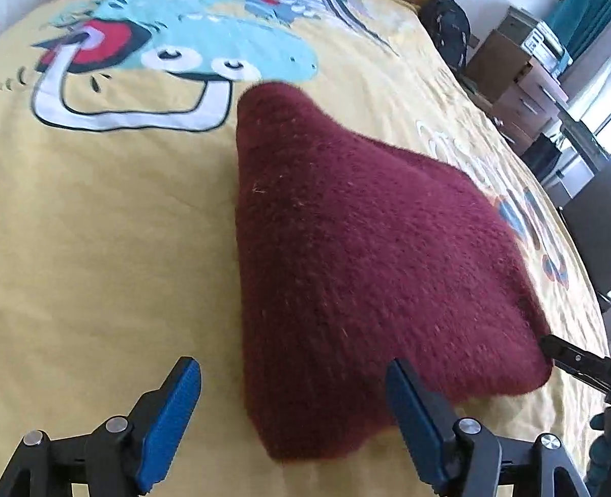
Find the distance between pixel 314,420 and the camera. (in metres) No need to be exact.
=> about 0.11 metres
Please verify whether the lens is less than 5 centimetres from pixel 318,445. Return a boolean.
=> false
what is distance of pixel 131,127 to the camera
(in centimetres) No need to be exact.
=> about 22 centimetres
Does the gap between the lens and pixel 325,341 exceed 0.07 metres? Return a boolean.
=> true
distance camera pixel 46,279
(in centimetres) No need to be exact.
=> about 13 centimetres
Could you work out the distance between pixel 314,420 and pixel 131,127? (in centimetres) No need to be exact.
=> about 25 centimetres
